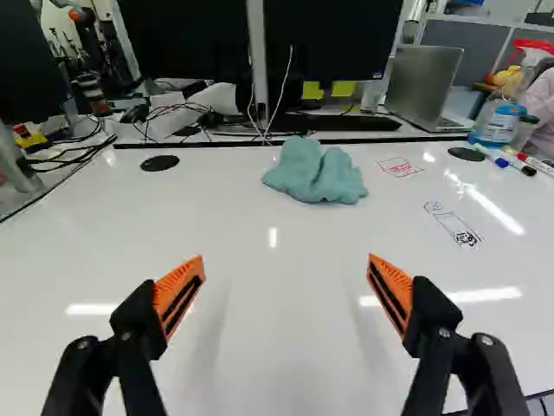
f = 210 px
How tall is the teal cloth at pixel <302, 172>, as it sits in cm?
4.4
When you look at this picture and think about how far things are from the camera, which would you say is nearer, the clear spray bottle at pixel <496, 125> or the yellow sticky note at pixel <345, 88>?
clear spray bottle
